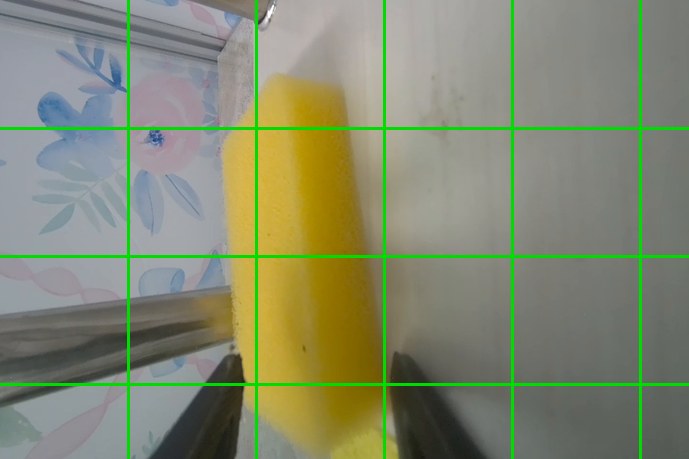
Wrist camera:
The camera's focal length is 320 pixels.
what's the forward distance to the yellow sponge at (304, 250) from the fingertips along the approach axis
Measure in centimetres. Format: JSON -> {"estimate_cm": 2}
